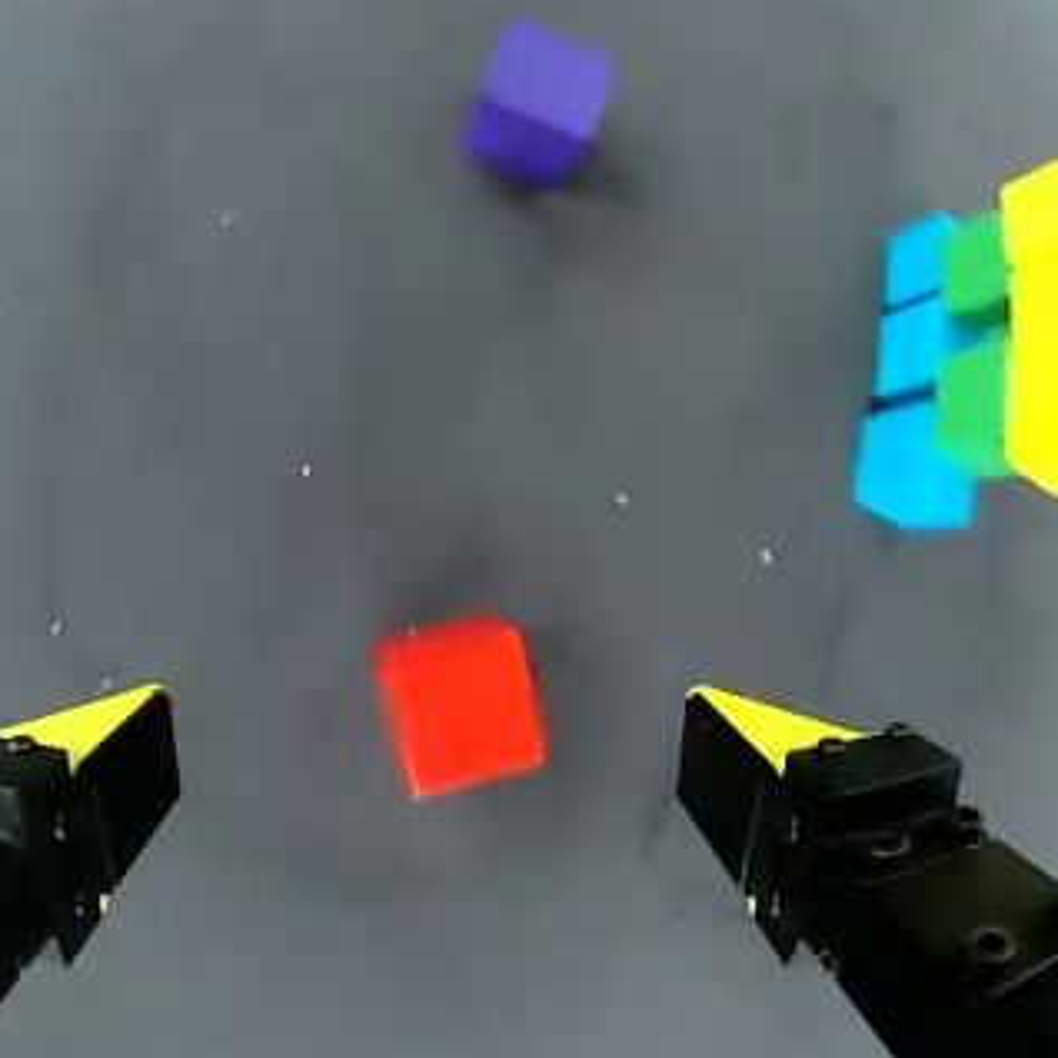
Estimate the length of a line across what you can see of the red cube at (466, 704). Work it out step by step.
Physical size ≈ 3.1 cm
Endpoints: (387, 720), (537, 690)
Apparent size = sqrt((537 - 387)^2 + (720 - 690)^2) = 153 px
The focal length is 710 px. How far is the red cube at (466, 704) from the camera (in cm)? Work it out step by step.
Depth = focal length * physical size / apparent size = 710 * 3.1 / 153 = 14.4 cm
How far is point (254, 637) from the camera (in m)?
0.160
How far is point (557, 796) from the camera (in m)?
0.167
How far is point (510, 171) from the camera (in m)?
0.187
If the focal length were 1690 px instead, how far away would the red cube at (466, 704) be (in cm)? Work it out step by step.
Depth = focal length * physical size / apparent size = 1690 * 3.1 / 153 = 34.2 cm
